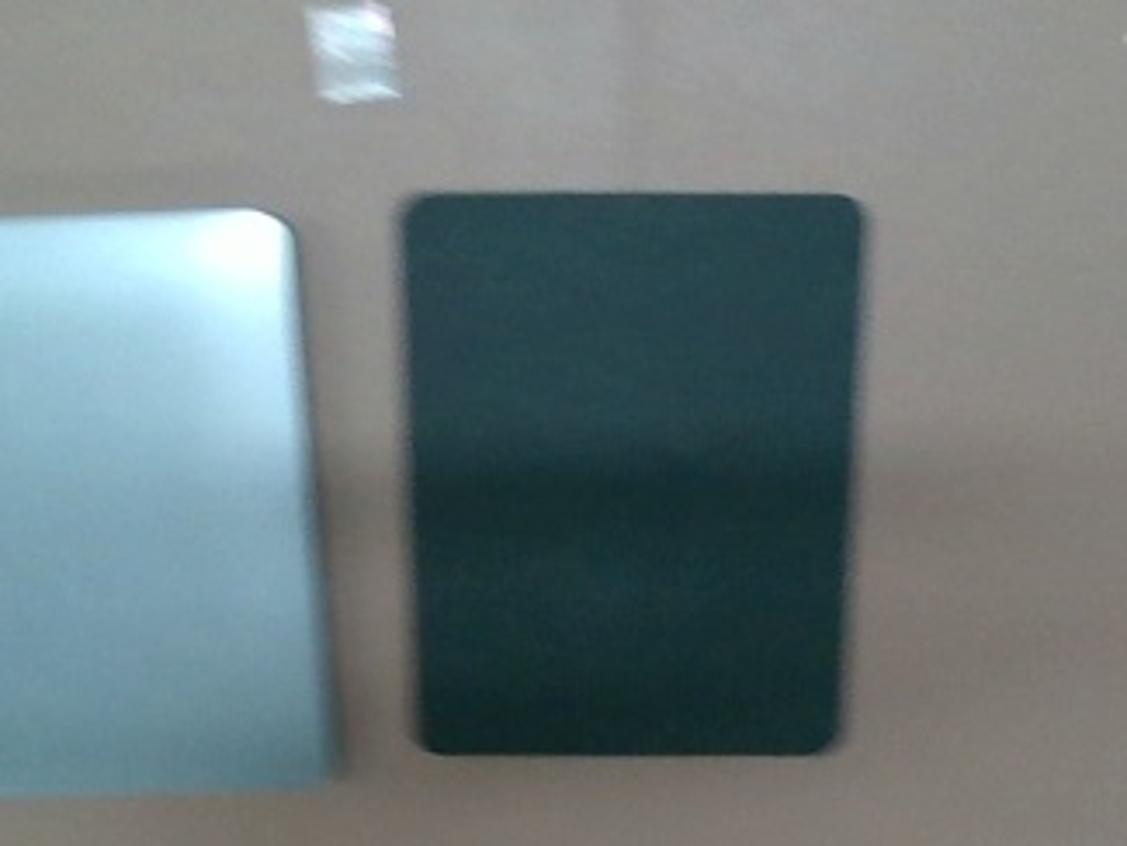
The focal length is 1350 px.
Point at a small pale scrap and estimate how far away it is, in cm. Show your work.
Pixel: (355, 36)
Edge pixels: (348, 4), (358, 101)
Size in pixels = sqrt((358 - 348)^2 + (101 - 4)^2) = 98 px
Real size: about 3.1 cm
Depth = focal length * real size / size in pixels = 1350 * 3.1 / 98 = 42.7 cm
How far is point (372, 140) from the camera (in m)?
0.460
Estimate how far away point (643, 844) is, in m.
0.528
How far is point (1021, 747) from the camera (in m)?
0.518
